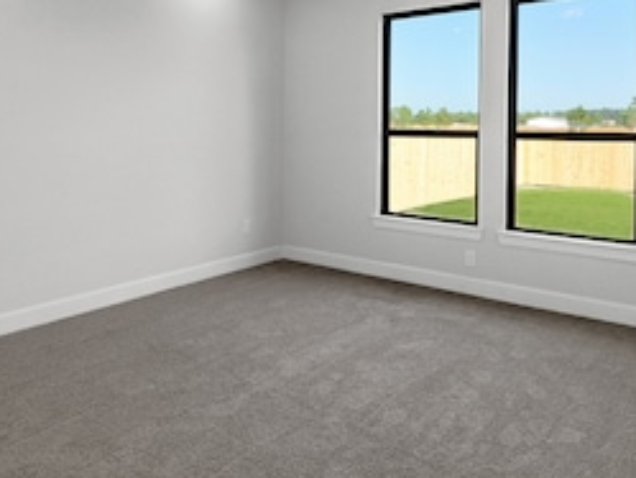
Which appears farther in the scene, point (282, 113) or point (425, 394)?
point (282, 113)

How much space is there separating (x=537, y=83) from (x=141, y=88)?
9.48 feet

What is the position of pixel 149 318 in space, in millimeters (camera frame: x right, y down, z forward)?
(-1119, 478, 4273)

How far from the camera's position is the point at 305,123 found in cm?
579

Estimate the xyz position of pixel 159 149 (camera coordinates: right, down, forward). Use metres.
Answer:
(-1.22, -0.71, 4.76)

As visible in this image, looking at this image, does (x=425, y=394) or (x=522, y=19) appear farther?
(x=522, y=19)

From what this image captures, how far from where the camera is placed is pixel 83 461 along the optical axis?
8.40 ft

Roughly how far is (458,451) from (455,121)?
9.99 ft

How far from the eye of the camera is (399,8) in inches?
199

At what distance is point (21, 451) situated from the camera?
8.59 ft

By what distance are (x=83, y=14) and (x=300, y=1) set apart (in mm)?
2244

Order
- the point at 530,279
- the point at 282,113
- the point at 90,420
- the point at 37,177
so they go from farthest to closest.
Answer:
the point at 282,113 > the point at 530,279 > the point at 37,177 > the point at 90,420

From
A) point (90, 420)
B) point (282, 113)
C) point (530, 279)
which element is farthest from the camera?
point (282, 113)

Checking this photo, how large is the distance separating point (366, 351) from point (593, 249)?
5.74 ft

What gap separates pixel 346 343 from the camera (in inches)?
155

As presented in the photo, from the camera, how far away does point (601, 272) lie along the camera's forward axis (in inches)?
175

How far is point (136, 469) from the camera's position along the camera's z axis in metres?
2.53

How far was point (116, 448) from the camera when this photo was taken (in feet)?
8.73

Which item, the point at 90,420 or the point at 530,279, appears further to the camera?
the point at 530,279

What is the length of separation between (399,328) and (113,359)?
1.75m

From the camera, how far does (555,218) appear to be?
4.87 metres

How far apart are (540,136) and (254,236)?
8.38 ft

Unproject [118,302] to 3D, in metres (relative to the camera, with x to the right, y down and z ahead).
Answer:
(-1.42, 0.41, 4.58)
